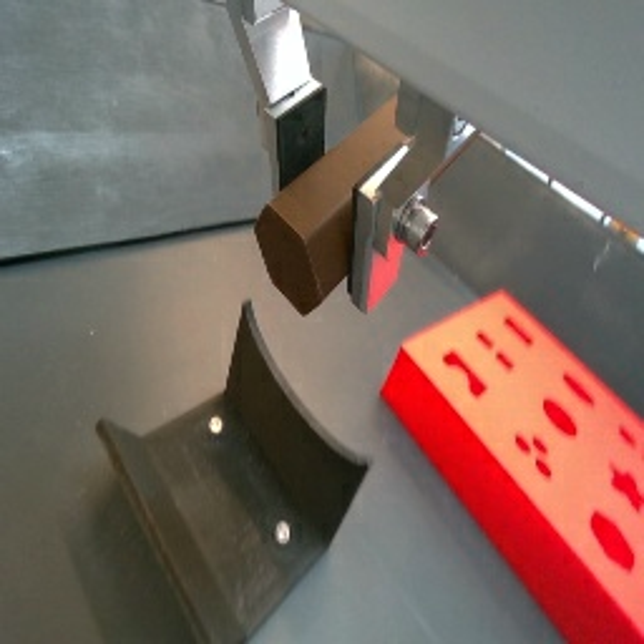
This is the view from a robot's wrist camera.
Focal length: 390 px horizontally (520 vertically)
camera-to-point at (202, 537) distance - 0.238 m
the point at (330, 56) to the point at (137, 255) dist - 0.414 m
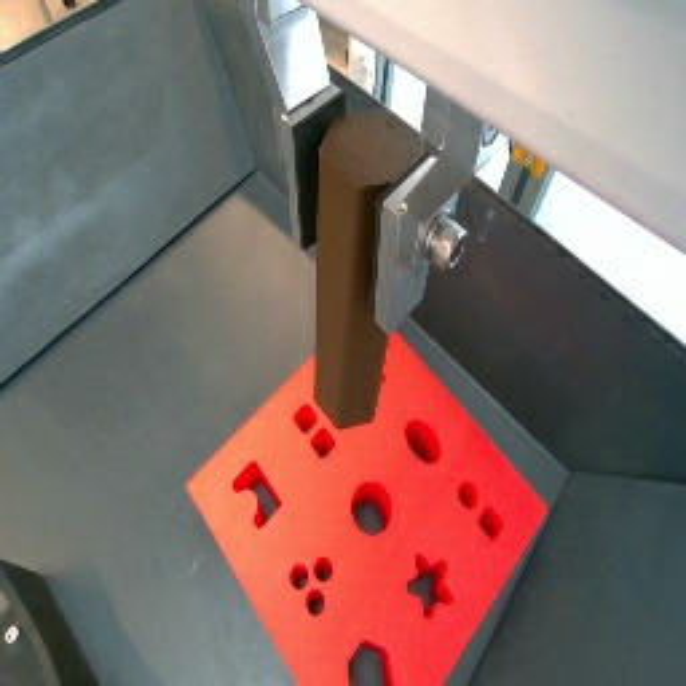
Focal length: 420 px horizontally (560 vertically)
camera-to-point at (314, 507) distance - 0.365 m
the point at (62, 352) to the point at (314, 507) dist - 0.328 m
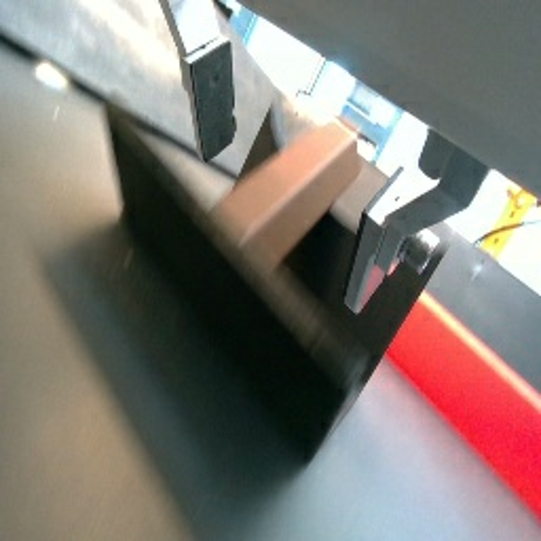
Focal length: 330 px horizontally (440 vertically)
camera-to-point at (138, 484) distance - 0.069 m
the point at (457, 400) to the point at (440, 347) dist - 0.033 m
